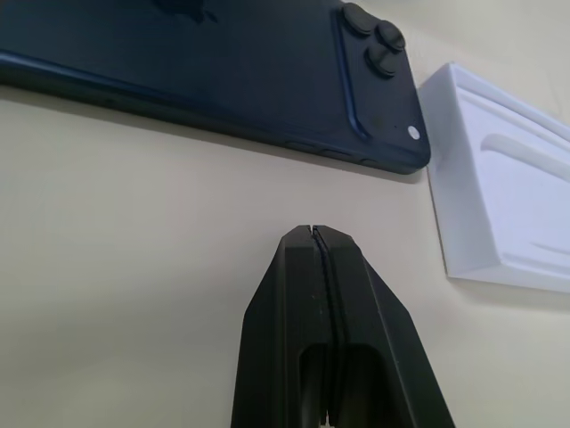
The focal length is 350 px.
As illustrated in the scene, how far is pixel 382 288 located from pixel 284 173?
0.201ft

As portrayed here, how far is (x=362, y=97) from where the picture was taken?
0.140m

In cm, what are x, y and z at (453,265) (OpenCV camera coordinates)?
(7.3, 2.2, 14.7)

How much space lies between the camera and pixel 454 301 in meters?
0.145

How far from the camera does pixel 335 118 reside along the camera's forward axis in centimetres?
12.8

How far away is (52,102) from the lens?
9.2 centimetres

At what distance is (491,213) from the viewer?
141mm

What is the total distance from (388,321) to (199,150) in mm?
74

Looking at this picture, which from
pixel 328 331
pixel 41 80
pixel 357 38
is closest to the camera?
pixel 328 331

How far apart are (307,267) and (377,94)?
0.104 meters

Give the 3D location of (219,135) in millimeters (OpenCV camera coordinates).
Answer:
(-19, -25, 112)

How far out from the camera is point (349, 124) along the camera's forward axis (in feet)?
0.423

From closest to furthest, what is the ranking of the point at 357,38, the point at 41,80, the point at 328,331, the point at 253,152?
the point at 328,331 → the point at 41,80 → the point at 253,152 → the point at 357,38

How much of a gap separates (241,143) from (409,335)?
79 mm

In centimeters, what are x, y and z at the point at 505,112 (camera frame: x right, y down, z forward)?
(11.3, -5.1, 17.5)

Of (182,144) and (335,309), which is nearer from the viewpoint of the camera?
(335,309)

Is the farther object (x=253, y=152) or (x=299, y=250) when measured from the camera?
(x=253, y=152)

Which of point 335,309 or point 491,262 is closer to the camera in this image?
point 335,309

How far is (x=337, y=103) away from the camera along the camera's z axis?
13.2 centimetres

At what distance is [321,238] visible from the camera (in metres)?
0.081

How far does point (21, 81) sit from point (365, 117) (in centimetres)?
10.9

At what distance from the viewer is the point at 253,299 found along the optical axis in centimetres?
7.0
